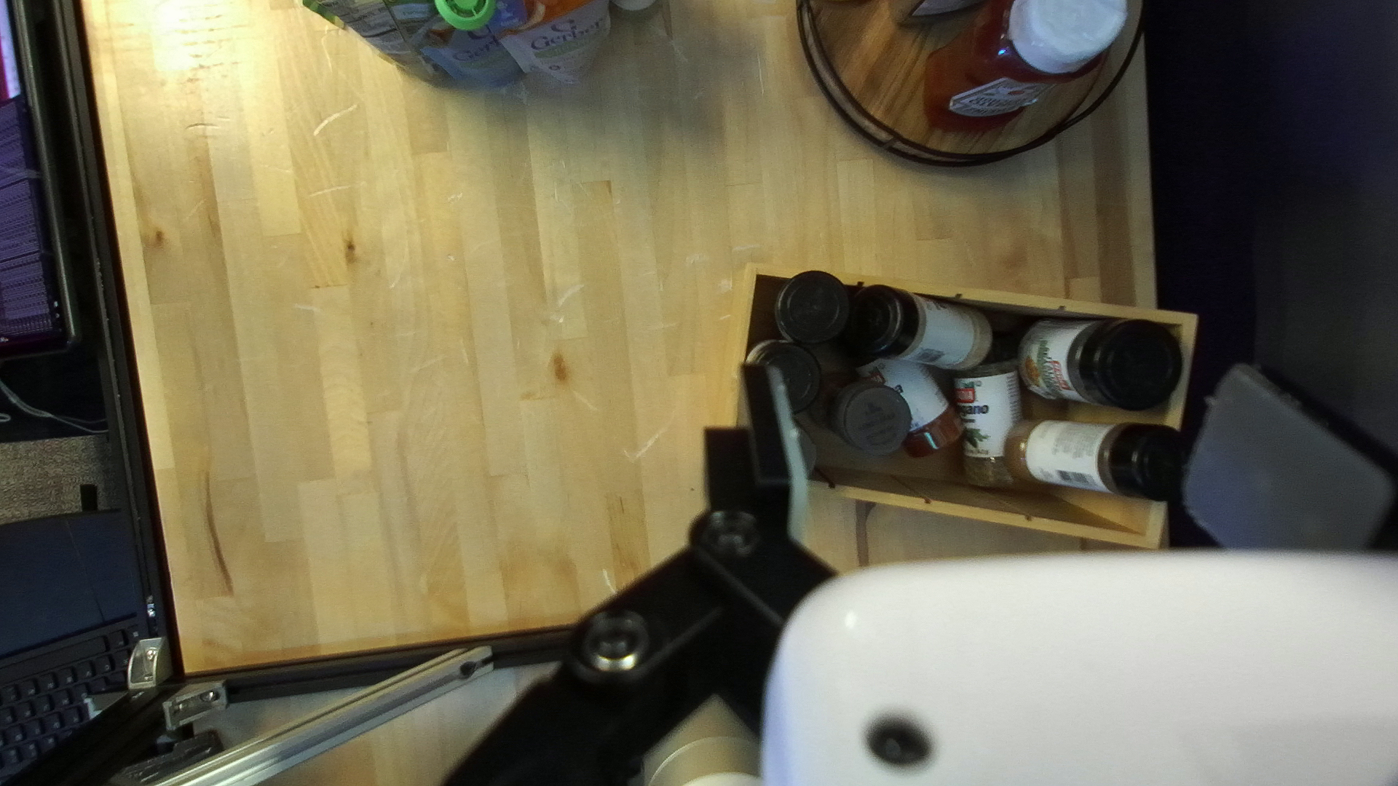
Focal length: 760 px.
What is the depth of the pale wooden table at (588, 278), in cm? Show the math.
True size ≈ 76.4 cm
Edge pixels: (133, 337), (1149, 207)
Apparent size = sqrt((1149 - 133)^2 + (337 - 207)^2) = 1024 px
Distance = focal length * true size / apparent size = 760 * 76.4 / 1024 = 56.7 cm
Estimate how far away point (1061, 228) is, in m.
0.584
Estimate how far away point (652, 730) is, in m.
0.105
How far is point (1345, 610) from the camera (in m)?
0.080
